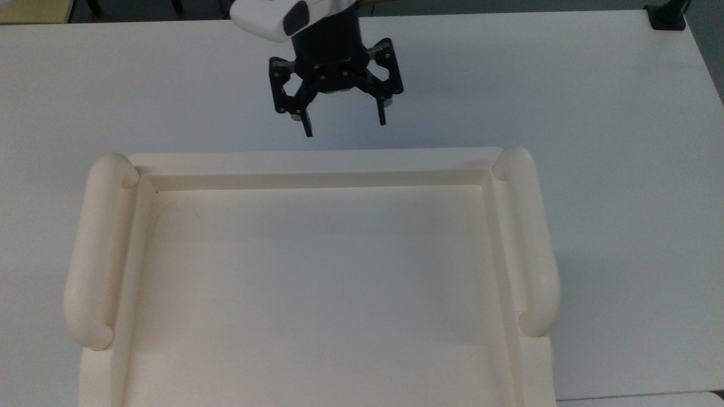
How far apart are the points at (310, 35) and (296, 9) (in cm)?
5.5
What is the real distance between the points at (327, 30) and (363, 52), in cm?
6.2
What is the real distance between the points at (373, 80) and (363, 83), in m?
0.02
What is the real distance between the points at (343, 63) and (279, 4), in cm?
12.4
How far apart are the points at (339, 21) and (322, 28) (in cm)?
1.7
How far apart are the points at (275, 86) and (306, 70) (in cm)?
4.0
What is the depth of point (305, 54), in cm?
52.0
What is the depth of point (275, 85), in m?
0.56
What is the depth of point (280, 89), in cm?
56.6
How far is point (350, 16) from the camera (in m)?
0.50
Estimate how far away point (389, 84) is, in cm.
58.6
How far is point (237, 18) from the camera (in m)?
0.47
